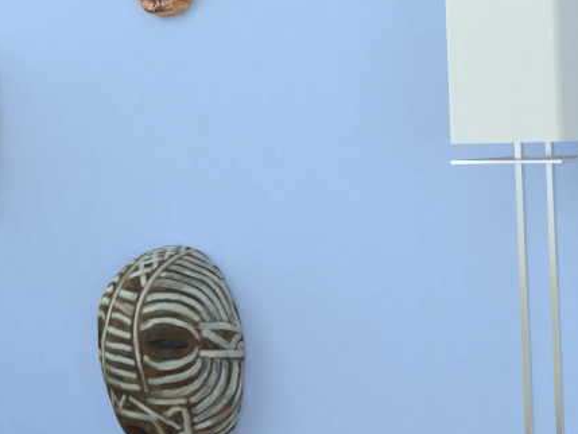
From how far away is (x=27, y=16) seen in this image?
2.84m

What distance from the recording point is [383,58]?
2.19m

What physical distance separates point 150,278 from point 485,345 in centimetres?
71

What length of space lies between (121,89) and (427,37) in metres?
0.81

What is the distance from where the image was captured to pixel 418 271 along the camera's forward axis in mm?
2177

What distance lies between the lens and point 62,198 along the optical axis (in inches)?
110

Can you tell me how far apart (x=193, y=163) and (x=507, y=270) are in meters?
0.75

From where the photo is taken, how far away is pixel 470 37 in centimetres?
178

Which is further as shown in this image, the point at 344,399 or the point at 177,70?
the point at 177,70

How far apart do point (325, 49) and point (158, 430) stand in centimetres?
84

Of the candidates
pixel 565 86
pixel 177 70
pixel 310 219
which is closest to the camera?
pixel 565 86

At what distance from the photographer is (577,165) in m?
1.97

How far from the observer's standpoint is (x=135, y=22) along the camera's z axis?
260cm

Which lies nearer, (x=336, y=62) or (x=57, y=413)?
(x=336, y=62)

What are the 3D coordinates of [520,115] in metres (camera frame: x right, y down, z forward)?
(0.33, -0.15, 1.74)

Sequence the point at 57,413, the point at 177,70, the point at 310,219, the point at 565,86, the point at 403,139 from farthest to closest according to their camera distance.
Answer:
the point at 57,413, the point at 177,70, the point at 310,219, the point at 403,139, the point at 565,86

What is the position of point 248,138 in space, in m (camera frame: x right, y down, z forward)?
(-0.08, -0.16, 2.41)

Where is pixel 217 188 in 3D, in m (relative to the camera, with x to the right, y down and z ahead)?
(-0.15, -0.06, 2.48)

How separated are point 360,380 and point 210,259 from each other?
1.40ft

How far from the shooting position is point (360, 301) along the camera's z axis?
7.43 feet

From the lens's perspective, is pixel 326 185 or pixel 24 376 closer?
pixel 326 185

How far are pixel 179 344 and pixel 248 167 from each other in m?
0.43

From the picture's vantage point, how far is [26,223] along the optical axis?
2902 millimetres
